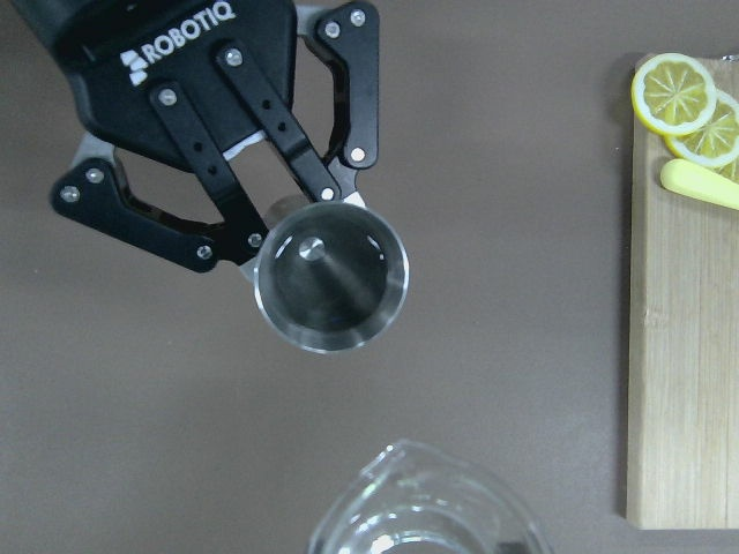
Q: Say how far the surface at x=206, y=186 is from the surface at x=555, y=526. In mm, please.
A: 335
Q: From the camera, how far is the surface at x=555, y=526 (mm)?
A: 373
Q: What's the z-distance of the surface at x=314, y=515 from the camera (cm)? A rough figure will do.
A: 36
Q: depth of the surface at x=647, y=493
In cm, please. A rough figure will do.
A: 36
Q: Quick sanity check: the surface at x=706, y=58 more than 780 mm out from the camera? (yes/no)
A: No
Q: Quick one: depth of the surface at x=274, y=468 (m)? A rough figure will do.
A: 0.36
